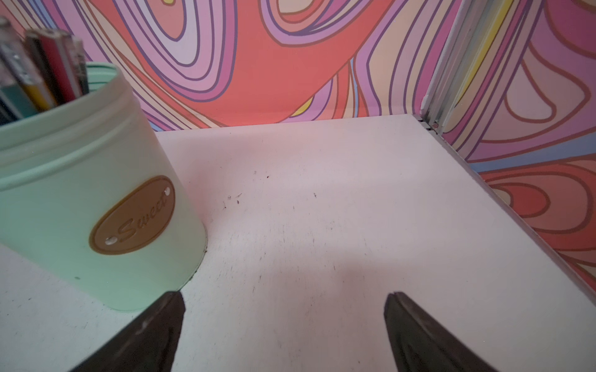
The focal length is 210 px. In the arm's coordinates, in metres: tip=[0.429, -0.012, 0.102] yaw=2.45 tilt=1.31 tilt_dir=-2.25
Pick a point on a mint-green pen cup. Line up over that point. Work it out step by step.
Mint-green pen cup: at (80, 193)
Spot straight below the gripper: (294, 357)
Gap right in the image ≈ -0.111 m
Gap up in the image ≈ 0.042 m
Image right, in the arm's axes = (cos(yaw), sin(yaw)) = (cos(2.45), sin(2.45)) = (-0.770, 0.638)
Image up, in the arm's axes = (-sin(yaw), cos(yaw)) = (-0.638, -0.770)
Move = gap right × image right + gap up × image up = -0.111 × (-0.770, 0.638) + 0.042 × (-0.638, -0.770) = (0.059, -0.103) m
Goal = tip + move = (0.429, -0.012) + (0.059, -0.103) = (0.488, -0.115) m
Distance to move = √(0.059² + (-0.103)²) = 0.119 m
Lined up to begin with (within 0.02 m)? 0.119 ≥ 0.02, so no
